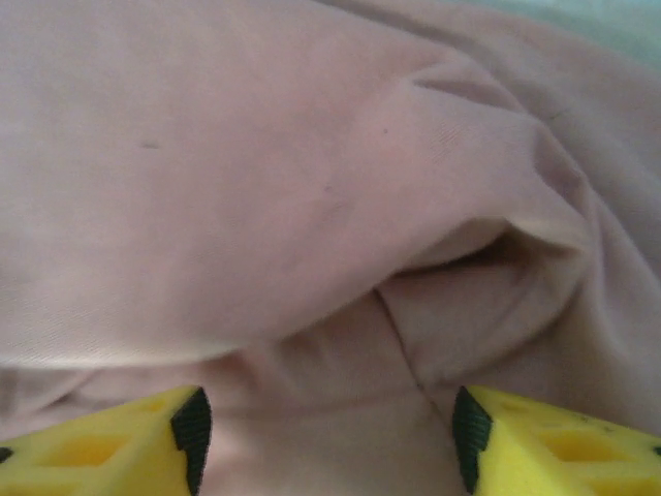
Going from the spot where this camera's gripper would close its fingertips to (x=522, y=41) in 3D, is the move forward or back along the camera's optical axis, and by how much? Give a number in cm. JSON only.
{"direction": "forward", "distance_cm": 4.2}

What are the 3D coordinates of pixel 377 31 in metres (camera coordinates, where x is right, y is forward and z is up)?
(0.016, 0.140, 0.077)

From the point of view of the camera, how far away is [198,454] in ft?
0.287

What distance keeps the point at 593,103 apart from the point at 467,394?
10.7 centimetres

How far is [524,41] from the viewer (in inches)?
5.33

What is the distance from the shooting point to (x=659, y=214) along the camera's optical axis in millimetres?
120

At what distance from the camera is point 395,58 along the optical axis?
0.448ft

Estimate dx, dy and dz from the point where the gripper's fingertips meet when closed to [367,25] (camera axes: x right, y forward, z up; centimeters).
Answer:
(1.2, 4.8, 11.5)

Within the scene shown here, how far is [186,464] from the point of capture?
81 mm

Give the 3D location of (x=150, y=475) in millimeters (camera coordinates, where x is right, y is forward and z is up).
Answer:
(-30, 66, -37)

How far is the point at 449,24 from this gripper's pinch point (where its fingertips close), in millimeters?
130

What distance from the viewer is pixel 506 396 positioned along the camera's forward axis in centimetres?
8.3

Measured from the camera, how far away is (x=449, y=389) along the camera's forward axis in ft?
0.363

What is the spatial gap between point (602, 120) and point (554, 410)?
0.335ft

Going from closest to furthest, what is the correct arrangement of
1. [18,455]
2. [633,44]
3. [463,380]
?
[18,455] < [463,380] < [633,44]

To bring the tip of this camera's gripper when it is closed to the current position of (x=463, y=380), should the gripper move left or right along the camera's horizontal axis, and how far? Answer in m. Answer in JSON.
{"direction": "right", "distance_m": 0.035}

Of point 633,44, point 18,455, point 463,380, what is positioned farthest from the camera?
point 633,44

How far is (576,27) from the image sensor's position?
0.433ft

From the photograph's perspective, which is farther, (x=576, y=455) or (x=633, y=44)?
(x=633, y=44)

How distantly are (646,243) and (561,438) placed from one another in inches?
3.21

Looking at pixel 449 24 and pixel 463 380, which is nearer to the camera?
pixel 463 380

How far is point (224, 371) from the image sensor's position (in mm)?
123

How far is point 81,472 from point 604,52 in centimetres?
17.4

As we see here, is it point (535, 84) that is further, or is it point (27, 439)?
point (535, 84)

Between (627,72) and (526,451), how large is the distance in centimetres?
12.9

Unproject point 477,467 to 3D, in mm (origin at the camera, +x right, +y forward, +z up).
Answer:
(29, 81, -43)

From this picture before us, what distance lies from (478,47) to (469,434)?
123 millimetres
